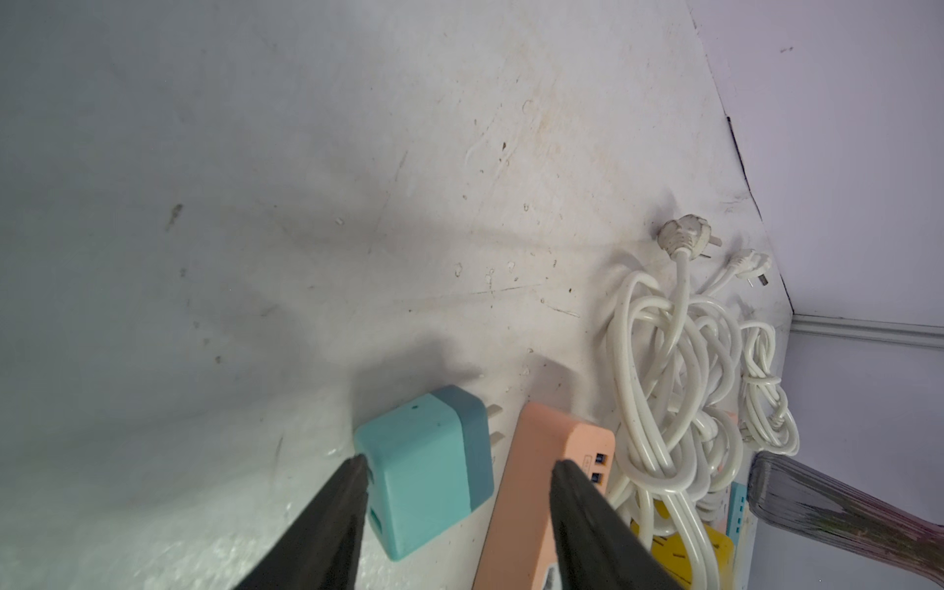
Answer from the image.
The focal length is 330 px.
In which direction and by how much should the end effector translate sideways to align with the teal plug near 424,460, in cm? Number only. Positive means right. -1.4
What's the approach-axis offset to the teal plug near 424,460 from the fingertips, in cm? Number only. 1.5
